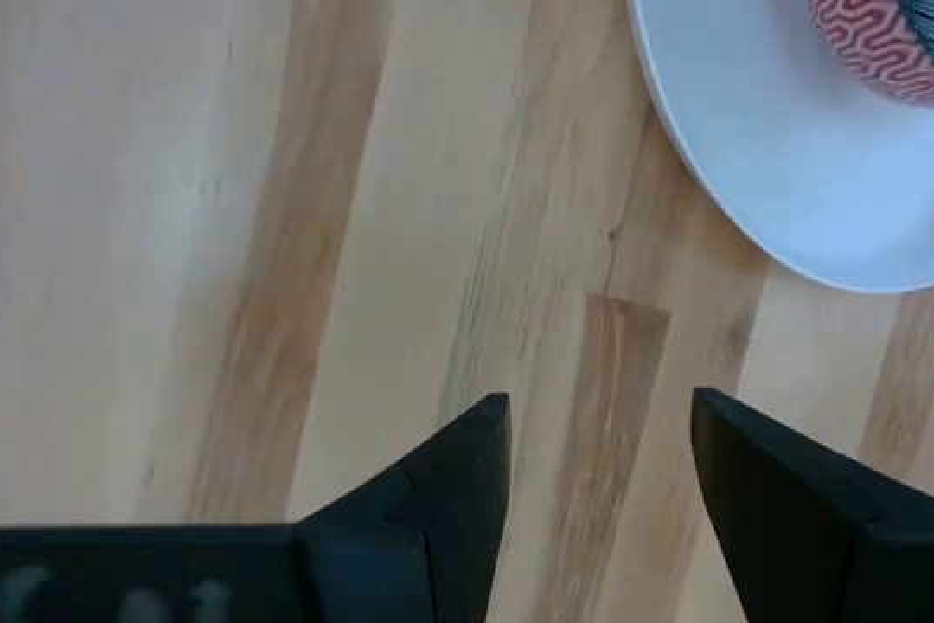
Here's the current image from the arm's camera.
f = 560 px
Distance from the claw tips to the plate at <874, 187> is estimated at twenty-two centimetres.
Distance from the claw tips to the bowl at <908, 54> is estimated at seventeen centimetres.
